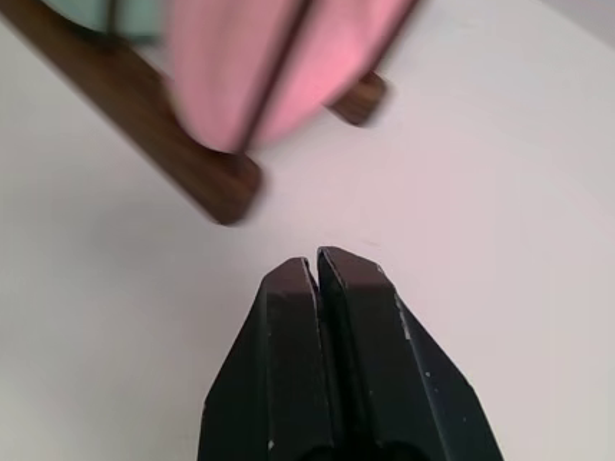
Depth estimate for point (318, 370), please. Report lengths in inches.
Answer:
2.6 inches from the camera.
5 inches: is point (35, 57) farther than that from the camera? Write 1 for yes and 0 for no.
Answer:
1
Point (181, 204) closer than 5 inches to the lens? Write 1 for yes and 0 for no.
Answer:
0
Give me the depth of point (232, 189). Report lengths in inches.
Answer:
Roughly 8.7 inches from the viewpoint.
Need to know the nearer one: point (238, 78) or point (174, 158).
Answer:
Point (238, 78), by the look of it.
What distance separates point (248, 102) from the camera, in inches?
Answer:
7.4 inches.
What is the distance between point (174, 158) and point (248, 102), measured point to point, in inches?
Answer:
Somewhere around 2.0 inches.
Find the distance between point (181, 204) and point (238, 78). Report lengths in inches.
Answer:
Somewhere around 2.6 inches.
